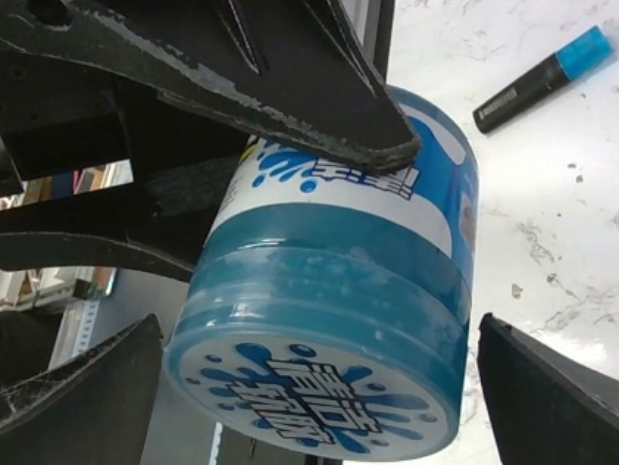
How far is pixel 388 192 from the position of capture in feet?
0.388

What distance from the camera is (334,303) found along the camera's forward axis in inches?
4.00

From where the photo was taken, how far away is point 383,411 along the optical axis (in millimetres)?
116

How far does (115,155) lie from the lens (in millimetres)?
203

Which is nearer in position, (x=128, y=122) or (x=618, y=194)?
(x=128, y=122)

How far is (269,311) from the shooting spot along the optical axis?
0.333 ft

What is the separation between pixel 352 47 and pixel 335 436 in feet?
0.295

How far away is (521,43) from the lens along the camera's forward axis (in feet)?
1.512

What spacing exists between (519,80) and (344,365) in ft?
1.263

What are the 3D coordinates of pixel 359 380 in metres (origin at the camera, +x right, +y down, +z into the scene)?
(0.009, 0.028, 0.107)

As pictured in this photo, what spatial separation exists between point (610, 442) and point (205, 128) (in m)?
0.155

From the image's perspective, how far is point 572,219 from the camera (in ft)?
1.230

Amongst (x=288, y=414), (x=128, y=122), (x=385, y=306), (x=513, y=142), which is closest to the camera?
(x=385, y=306)

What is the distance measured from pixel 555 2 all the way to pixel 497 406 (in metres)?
0.417

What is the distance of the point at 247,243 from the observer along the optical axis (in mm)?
113

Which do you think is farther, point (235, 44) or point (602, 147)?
point (602, 147)

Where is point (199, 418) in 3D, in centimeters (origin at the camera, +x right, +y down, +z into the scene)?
(-11.3, 19.0, 58.3)

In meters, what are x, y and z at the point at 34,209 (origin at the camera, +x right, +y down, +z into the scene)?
(-0.089, -0.007, 0.189)

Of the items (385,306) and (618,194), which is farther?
(618,194)

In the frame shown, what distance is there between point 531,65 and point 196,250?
0.362 m

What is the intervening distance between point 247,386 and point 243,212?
0.037 meters

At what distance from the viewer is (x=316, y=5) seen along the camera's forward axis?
141 mm

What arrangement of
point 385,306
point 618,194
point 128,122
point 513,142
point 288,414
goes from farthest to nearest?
point 513,142, point 618,194, point 128,122, point 288,414, point 385,306
